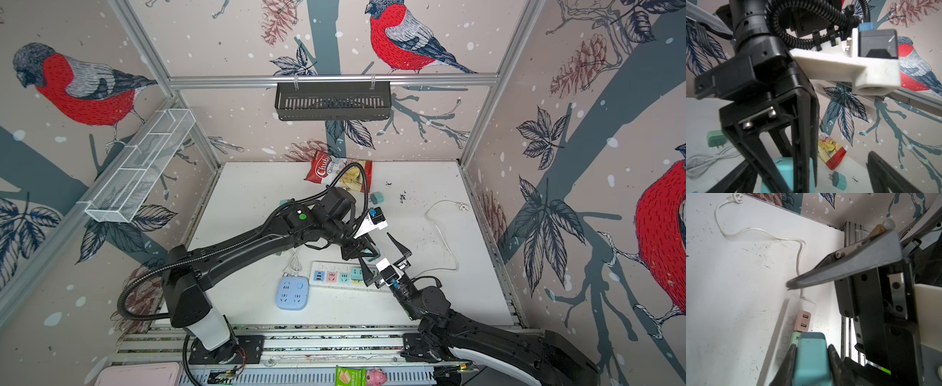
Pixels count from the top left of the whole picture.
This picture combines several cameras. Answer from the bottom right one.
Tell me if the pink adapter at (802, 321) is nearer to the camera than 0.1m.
no

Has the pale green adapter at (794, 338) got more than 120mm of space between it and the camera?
yes

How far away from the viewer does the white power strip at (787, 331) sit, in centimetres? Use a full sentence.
From the lens, the white power strip at (787, 331) is about 26.4cm away.

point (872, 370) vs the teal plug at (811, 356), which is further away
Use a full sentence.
Comparing the teal plug at (811, 356) and point (872, 370), the more distant object is point (872, 370).

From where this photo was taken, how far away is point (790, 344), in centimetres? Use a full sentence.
The distance from the camera to point (790, 344) is 22.5cm.

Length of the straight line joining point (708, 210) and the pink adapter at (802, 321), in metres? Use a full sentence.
Taking depth into account, point (708, 210) and the pink adapter at (802, 321) are 0.457m apart.

